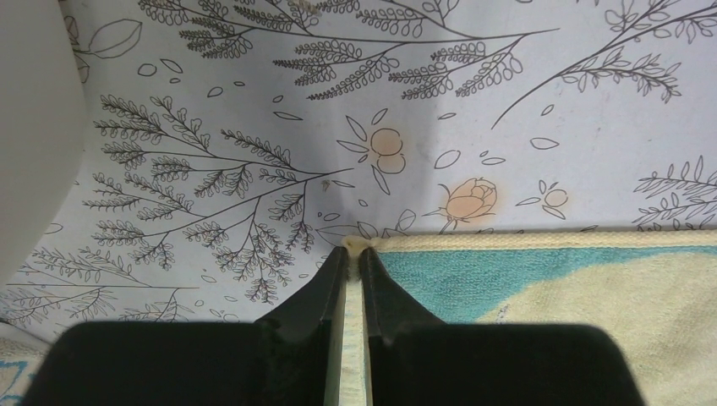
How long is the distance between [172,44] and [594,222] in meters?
0.16

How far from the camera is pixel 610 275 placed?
14.7 cm

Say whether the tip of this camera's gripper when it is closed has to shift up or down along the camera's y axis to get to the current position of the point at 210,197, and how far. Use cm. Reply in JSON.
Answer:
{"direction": "up", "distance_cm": 2.3}

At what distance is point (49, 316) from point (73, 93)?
15.7cm

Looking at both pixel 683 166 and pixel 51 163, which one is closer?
pixel 51 163

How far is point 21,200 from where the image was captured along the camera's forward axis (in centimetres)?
8.6

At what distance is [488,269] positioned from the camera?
150mm

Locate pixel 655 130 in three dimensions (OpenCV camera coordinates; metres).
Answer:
(0.092, -0.024, 0.112)

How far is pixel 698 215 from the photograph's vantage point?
12.9 centimetres

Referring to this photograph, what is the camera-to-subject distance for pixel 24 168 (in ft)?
0.28

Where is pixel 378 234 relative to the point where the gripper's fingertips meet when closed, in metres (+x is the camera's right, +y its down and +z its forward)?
(0.010, -0.008, -0.004)

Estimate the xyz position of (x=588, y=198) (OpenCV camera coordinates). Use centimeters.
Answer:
(8.1, -0.3, 12.8)

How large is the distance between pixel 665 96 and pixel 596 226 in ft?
0.16

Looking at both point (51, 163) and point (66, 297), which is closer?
point (51, 163)

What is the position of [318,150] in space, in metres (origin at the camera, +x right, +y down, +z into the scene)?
(-0.014, -0.019, 0.126)

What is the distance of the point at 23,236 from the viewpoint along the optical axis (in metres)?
0.09

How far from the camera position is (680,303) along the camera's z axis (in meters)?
0.15

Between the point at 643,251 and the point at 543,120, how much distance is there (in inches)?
2.88

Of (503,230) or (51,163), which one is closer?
(51,163)

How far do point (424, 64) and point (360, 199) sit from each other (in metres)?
0.05

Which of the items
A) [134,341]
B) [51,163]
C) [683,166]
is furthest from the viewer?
[683,166]

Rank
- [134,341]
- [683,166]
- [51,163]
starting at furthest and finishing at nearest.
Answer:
[683,166], [51,163], [134,341]

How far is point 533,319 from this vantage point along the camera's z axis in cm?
16.4

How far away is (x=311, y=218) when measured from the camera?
144 mm

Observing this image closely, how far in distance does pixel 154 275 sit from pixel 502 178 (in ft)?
0.52

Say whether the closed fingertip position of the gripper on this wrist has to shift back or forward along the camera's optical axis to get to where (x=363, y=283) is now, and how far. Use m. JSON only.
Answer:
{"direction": "back", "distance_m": 0.038}

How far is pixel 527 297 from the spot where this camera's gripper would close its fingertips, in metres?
0.08
